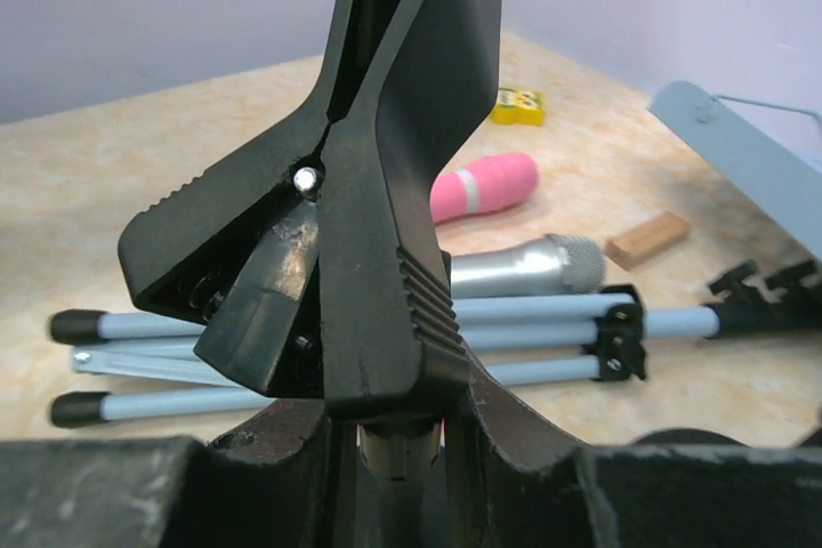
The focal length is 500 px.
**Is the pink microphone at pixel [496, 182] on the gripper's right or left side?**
right

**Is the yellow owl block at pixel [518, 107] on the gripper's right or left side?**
right

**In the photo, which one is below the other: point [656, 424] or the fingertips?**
Point [656, 424]

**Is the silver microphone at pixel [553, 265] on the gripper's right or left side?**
right

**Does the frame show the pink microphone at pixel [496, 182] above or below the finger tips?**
Above

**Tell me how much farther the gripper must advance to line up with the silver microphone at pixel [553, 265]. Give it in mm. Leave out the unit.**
132

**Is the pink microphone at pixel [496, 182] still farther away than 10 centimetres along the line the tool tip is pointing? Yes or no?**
Yes

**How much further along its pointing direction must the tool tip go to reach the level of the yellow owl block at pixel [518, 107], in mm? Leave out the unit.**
397

